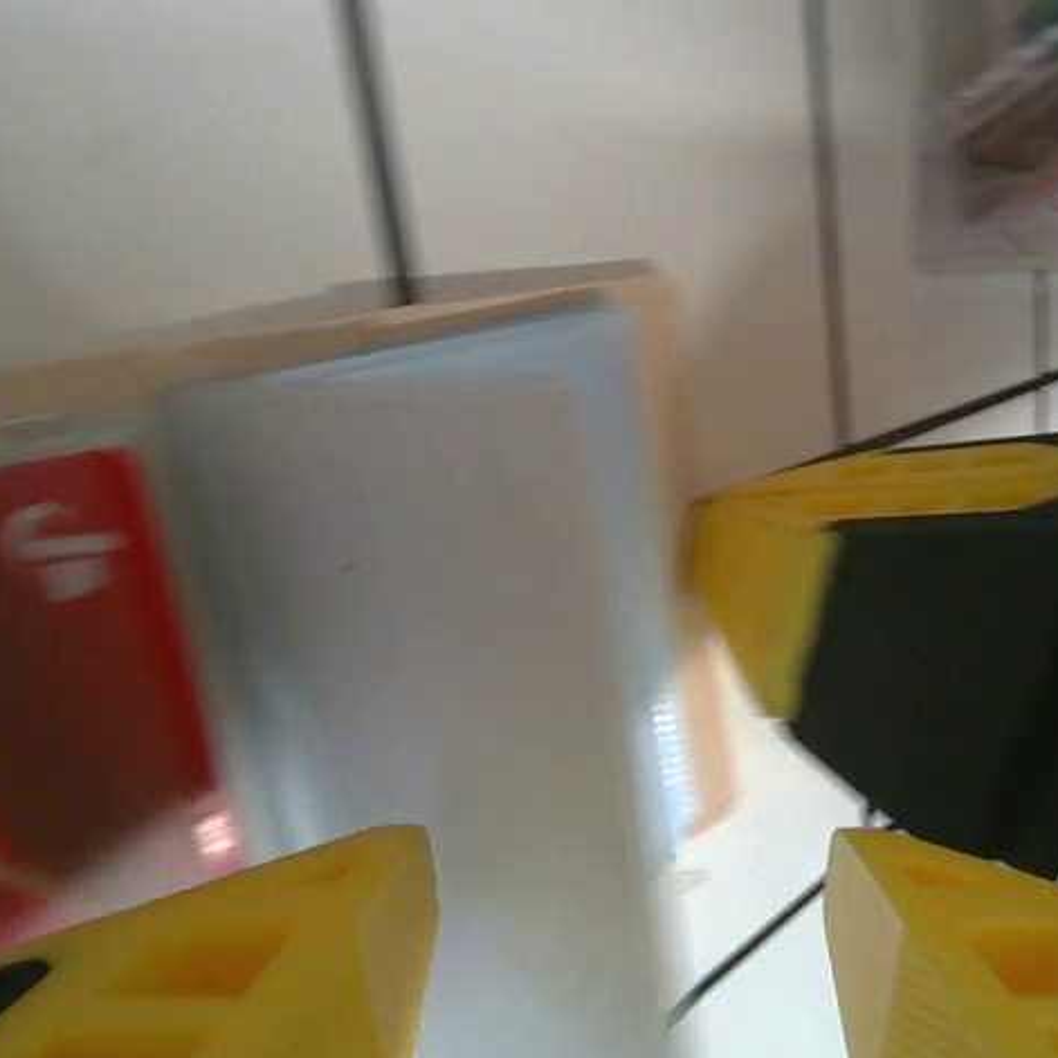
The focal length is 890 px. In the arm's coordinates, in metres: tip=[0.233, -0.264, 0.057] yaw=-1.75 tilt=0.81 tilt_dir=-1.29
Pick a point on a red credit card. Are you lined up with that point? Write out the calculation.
Red credit card: pixel (55, 735)
Where the gripper would land if lowered straight down: (423, 759)
Gap right in the image ≈ -0.044 m
Gap up in the image ≈ 0.013 m
Image right, in the arm's axes = (cos(yaw), sin(yaw)) = (cos(-1.75), sin(-1.75)) = (-0.178, -0.984)
Image up, in the arm's axes = (-sin(yaw), cos(yaw)) = (0.984, -0.178)
Move = gap right · image right + gap up · image up = -0.044 · (-0.178, -0.984) + 0.013 · (0.984, -0.178) = (0.021, 0.041) m
New position = tip + move = (0.233, -0.264) + (0.021, 0.041) = (0.254, -0.223) m
Length of the move = √(0.021² + 0.041²) = 0.046 m
Lined up (within 0.02 m)? 0.046 ≥ 0.02, so no
